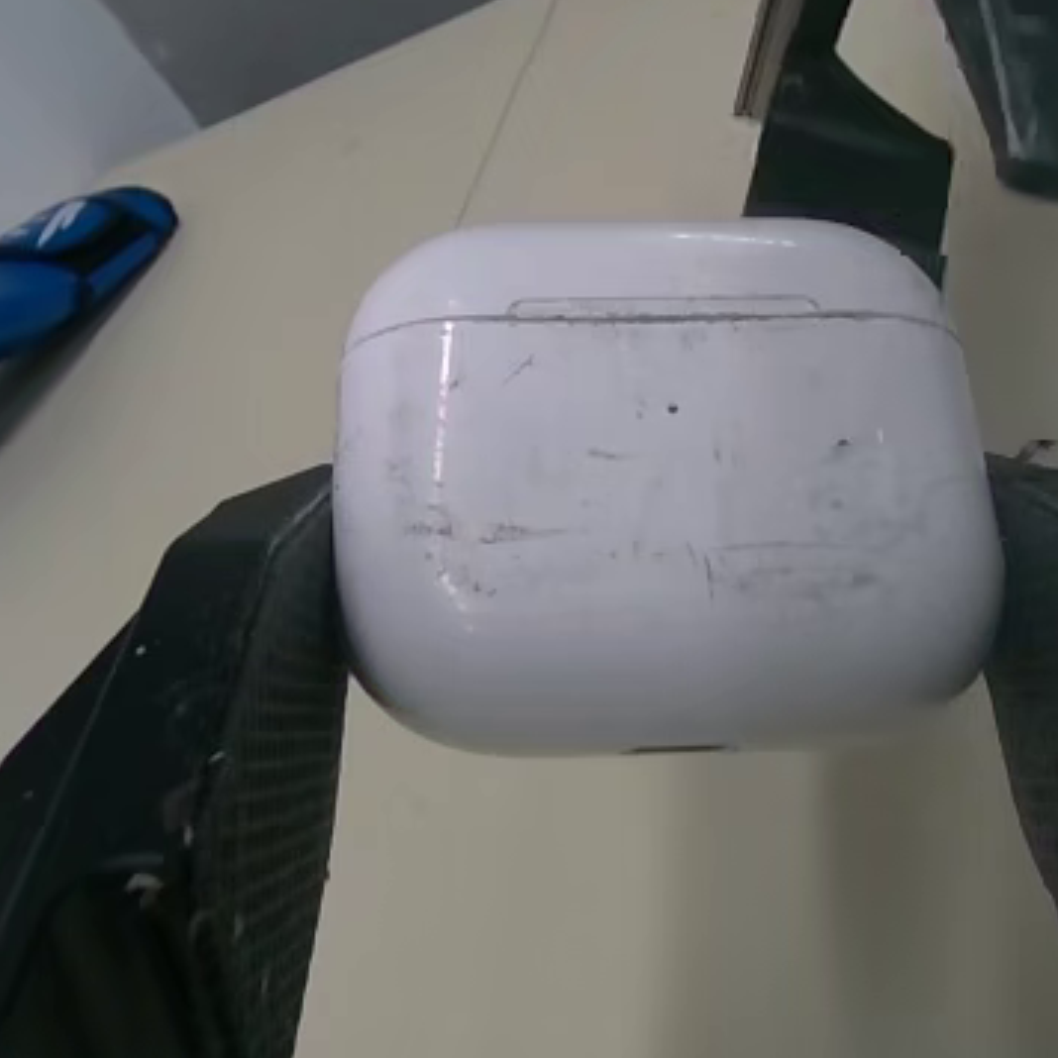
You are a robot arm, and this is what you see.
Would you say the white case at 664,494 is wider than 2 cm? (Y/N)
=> Y.
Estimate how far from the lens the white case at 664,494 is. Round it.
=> The camera is 8 cm from the white case at 664,494.
